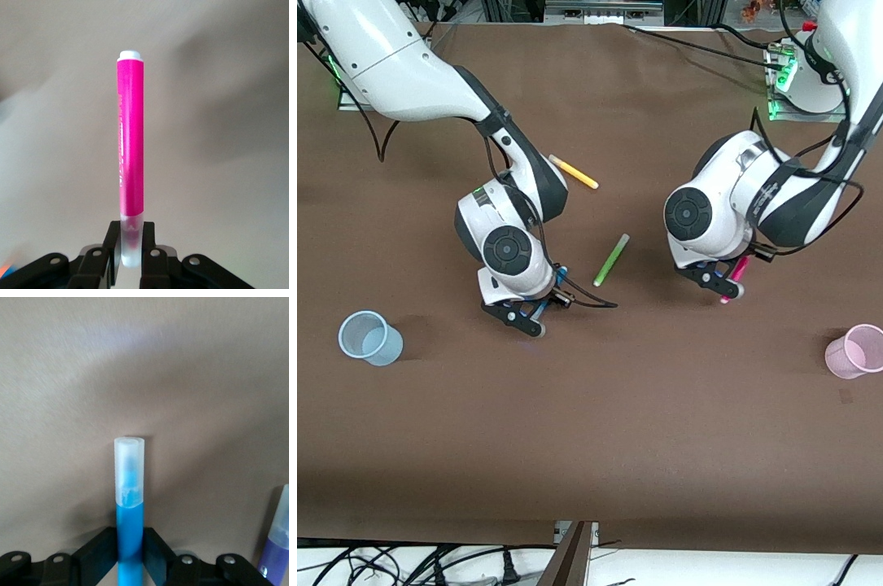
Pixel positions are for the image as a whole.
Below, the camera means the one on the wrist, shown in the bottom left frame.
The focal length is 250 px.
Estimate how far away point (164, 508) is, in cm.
15.1
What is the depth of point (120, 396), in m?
0.134
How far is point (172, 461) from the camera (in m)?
0.143
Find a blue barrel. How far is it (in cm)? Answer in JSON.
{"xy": [130, 545], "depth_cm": 14.1}
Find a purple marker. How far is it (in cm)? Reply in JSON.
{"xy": [284, 534], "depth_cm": 14.3}
